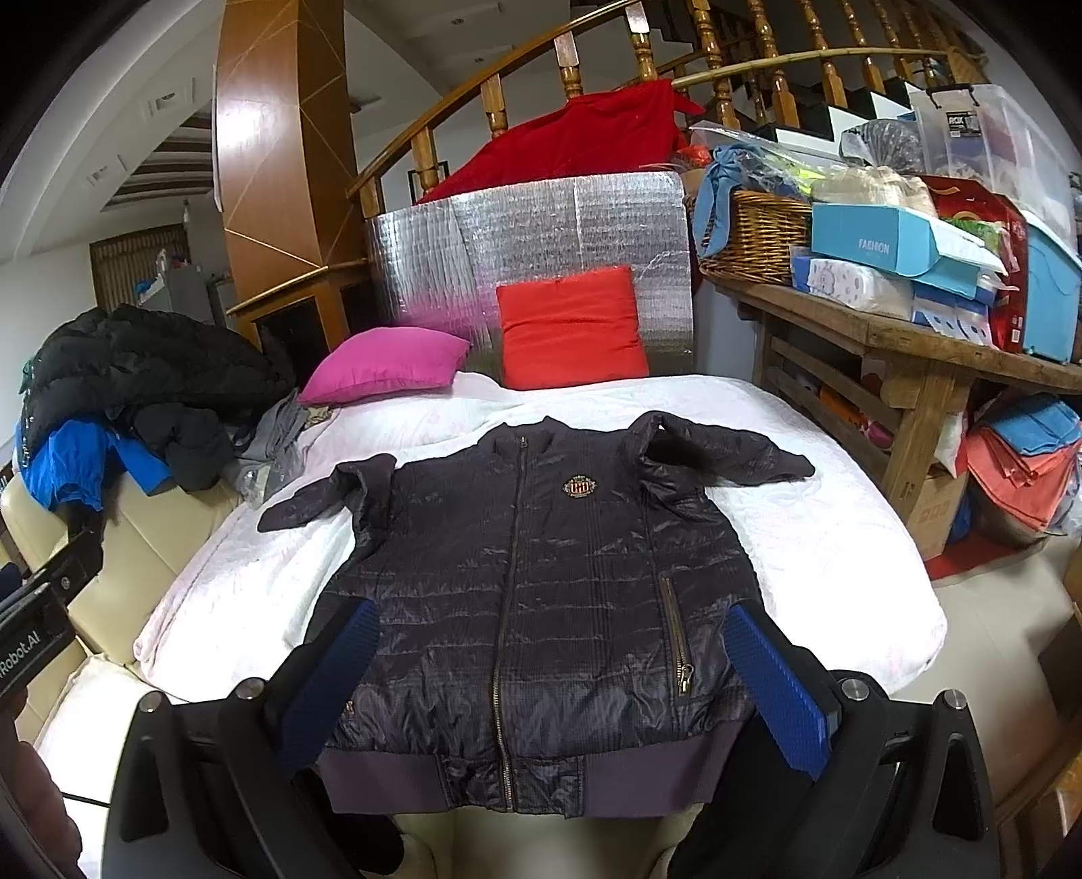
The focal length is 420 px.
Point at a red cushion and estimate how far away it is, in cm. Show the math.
Pixel: (569, 330)
Edges: (503, 337), (638, 320)
Apparent size = sqrt((638 - 503)^2 + (337 - 320)^2) = 136 px
Physical size ≈ 37.8 cm
Distance = focal length * physical size / apparent size = 420 * 37.8 / 136 = 116.7 cm
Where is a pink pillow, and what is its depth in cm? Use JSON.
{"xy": [385, 358], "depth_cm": 87.0}
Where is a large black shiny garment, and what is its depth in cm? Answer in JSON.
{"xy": [554, 578], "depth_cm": 43.2}
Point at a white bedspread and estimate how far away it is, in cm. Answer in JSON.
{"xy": [843, 581], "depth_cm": 37.7}
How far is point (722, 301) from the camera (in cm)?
112.8
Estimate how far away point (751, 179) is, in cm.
60.4
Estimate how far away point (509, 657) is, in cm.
35.2
